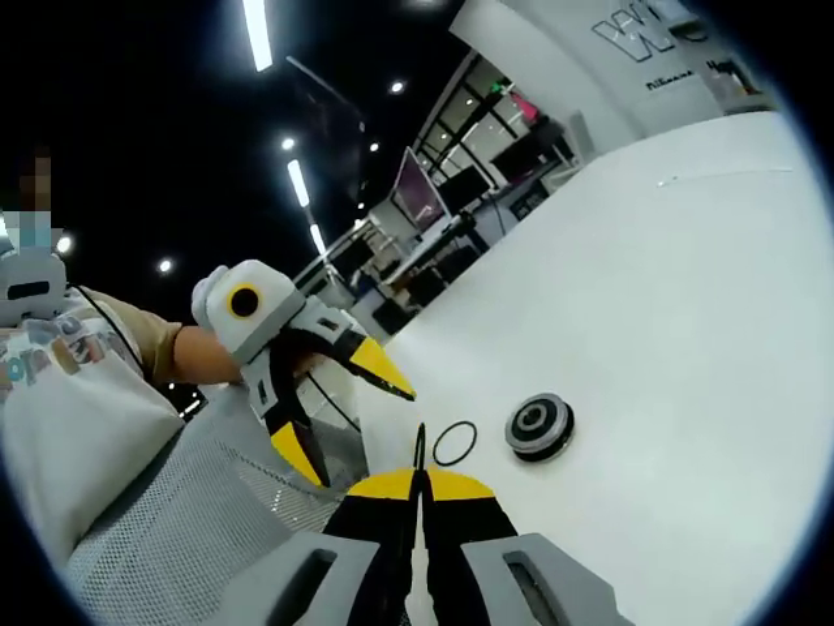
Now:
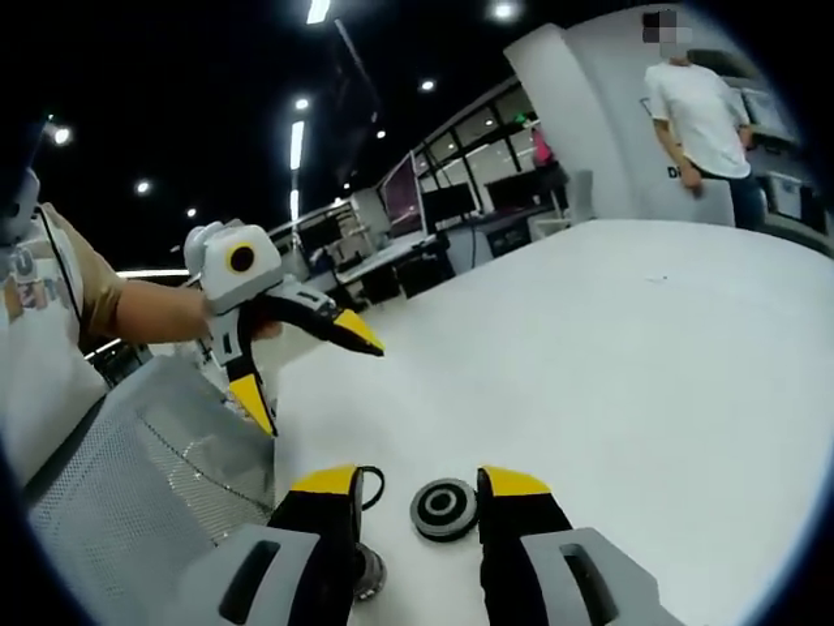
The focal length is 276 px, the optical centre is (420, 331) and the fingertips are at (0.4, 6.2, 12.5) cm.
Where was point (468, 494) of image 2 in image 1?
[558, 405]
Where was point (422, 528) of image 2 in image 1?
[520, 449]
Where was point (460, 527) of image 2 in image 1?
[555, 434]
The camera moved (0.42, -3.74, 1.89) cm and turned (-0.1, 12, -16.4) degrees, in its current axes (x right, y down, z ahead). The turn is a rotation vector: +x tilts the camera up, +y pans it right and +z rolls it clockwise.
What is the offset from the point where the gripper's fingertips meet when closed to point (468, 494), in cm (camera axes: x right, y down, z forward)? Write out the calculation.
Match in image 1: (558, 405)
Lens distortion: too large to triangulate
Depth ≈ 14.2 cm
Right of the camera ≈ 2.9 cm
Down from the camera ≈ 9.7 cm
From the fingertips = (right, down, depth) − fingertips = (2.9, 9.7, 14.2) − (0.4, 6.2, 12.5) = (2.5, 3.5, 1.7) cm
Would the fingertips close on that exact spot? no
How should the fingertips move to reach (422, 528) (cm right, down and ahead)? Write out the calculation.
Match in image 1: (520, 449)
Lens distortion: too large to triangulate
Depth ≈ 13.2 cm
Right of the camera ≈ 0.2 cm
Down from the camera ≈ 11.6 cm
From the fingertips = (right, down, depth) − fingertips = (0.2, 11.6, 13.2) − (0.4, 6.2, 12.5) = (-0.2, 5.4, 0.7) cm
Would the fingertips close on that exact spot? no
